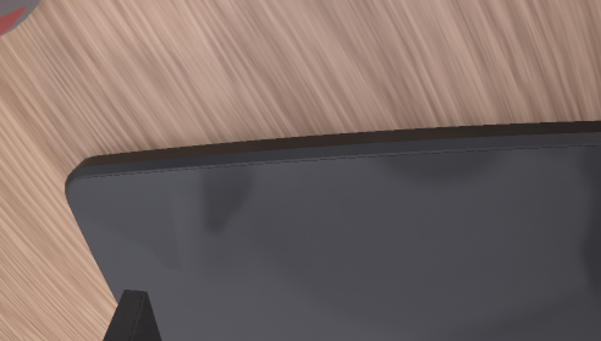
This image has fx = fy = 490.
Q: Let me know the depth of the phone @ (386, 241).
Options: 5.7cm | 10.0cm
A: 10.0cm
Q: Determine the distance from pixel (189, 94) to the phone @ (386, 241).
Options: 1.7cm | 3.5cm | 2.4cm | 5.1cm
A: 5.1cm
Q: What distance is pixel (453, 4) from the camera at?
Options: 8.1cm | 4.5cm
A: 8.1cm
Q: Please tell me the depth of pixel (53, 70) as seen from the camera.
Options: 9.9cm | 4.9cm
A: 9.9cm
